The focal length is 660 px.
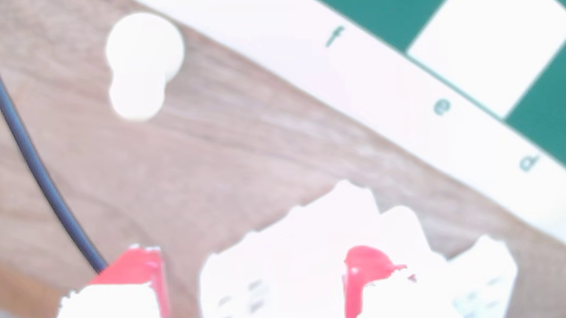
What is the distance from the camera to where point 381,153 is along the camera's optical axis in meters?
0.18

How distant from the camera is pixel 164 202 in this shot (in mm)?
182

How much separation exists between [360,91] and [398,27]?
0.02m

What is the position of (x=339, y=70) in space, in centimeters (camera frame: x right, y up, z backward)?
(1.4, 2.2, -16.3)

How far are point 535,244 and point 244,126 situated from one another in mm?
110

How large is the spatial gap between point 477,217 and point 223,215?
0.08 metres

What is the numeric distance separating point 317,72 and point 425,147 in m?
0.04

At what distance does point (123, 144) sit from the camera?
17.0 centimetres

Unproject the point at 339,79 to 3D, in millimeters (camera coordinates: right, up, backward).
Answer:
(14, 20, -165)

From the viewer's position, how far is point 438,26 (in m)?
0.16

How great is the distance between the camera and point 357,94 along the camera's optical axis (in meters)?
0.17

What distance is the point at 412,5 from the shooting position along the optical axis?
0.509 feet

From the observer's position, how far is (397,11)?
0.15m

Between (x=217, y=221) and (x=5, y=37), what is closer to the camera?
(x=5, y=37)

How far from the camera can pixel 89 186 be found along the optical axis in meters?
0.18

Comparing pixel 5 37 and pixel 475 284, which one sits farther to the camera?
pixel 475 284

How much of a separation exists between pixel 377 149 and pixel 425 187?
0.85 inches

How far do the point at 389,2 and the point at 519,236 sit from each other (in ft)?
0.32

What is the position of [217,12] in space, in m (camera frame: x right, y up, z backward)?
(-0.015, 0.034, -0.151)

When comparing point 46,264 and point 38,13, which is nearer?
point 38,13

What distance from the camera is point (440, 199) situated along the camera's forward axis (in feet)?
0.63
